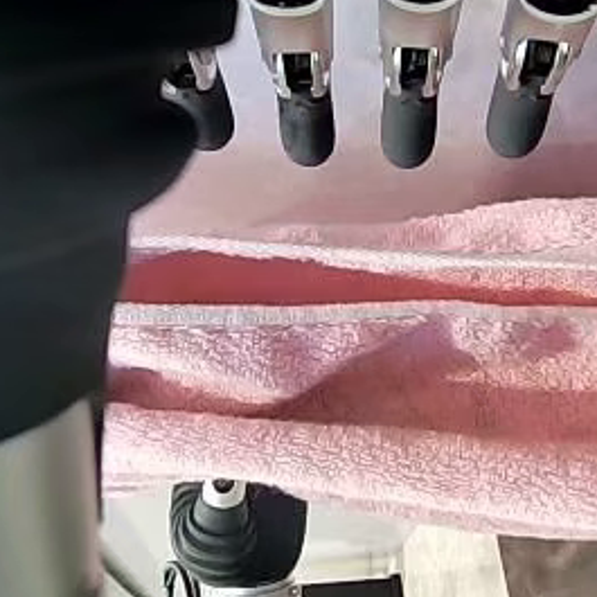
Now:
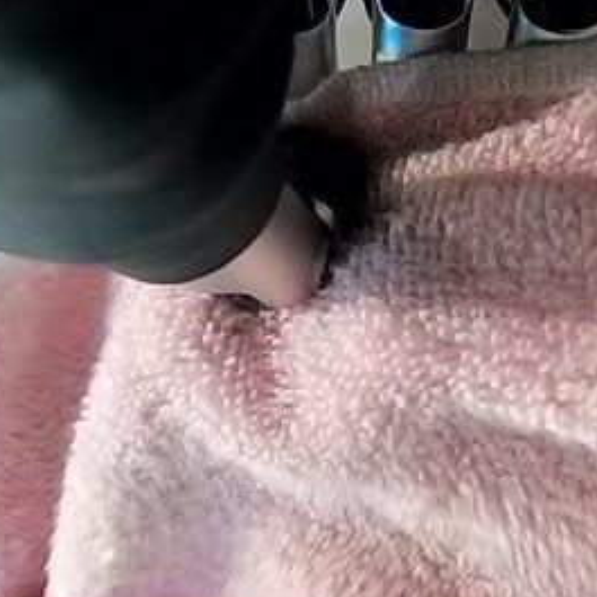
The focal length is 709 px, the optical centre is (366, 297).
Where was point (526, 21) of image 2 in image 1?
on the gripper
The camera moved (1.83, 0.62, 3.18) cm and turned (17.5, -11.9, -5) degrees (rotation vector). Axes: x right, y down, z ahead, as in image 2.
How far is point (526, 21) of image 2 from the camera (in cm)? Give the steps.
Match in image 1: it moves with the camera, so can't triangulate
Depth by eye ≈ 10.6 cm
